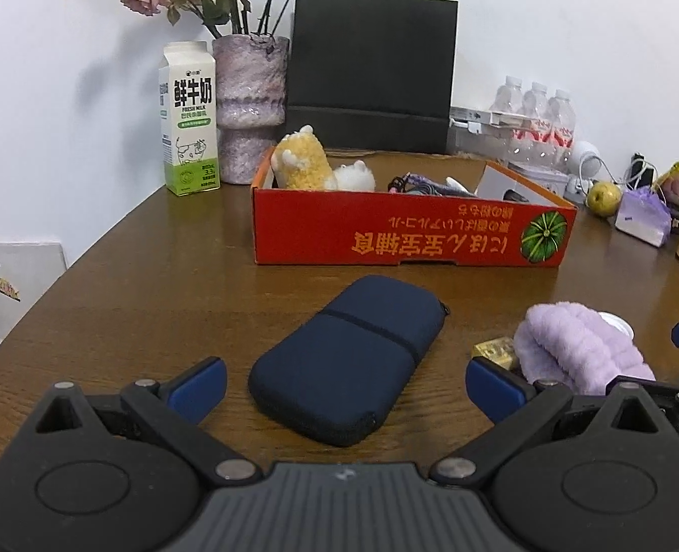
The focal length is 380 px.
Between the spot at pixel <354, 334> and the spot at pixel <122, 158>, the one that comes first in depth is the spot at pixel <354, 334>.
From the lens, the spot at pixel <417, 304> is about 24 centimetres away.
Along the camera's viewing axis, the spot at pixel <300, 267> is 33 centimetres out.
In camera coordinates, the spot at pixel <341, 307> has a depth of 23 centimetres.
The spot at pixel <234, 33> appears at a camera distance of 46 centimetres.
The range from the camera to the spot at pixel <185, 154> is 49 centimetres.
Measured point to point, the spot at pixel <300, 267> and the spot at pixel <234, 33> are 39 centimetres apart.
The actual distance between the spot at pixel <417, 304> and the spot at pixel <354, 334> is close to 6 centimetres.
